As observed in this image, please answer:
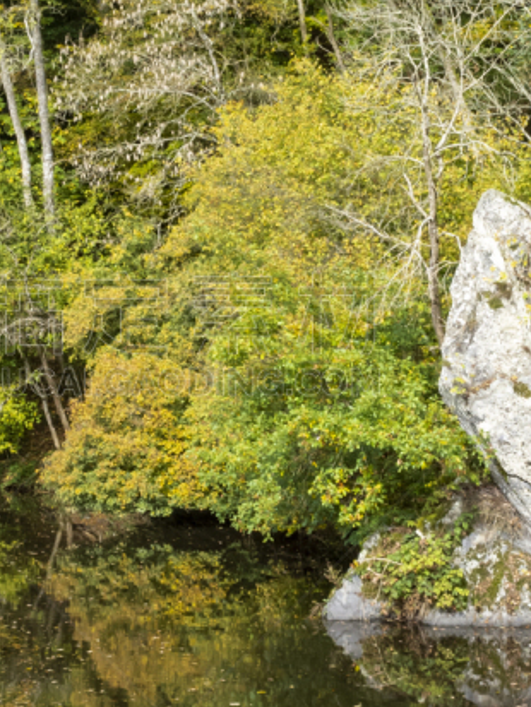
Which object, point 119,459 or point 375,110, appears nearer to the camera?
point 375,110

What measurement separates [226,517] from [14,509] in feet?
18.8

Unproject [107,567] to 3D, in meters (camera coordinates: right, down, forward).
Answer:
(-2.72, 3.67, 19.44)

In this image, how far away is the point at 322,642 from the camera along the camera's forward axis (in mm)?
14529

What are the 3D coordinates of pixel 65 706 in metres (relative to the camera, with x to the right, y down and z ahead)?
(-2.14, 3.79, 12.16)

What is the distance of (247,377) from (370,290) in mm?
2432

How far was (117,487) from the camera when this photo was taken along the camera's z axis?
69.8ft

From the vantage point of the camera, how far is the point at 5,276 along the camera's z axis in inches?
978

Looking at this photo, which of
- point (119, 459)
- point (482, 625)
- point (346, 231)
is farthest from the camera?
point (119, 459)

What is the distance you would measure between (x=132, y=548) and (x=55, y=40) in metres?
16.0

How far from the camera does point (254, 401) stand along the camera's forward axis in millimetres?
17189

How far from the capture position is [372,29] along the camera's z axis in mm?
21453

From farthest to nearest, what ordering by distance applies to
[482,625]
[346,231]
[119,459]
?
[119,459] → [346,231] → [482,625]

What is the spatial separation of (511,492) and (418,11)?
7.52 metres

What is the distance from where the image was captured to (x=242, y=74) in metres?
24.4

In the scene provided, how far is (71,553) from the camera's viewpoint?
20.7m

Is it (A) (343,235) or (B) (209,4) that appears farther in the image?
(B) (209,4)

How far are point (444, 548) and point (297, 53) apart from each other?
539 inches

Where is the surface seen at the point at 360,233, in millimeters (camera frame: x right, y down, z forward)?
(1439, -1833, 17531)

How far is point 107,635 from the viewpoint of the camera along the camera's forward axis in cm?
1500

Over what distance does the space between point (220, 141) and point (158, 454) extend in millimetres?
6758

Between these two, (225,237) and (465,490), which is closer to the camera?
(465,490)

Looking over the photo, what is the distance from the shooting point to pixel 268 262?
1780 cm
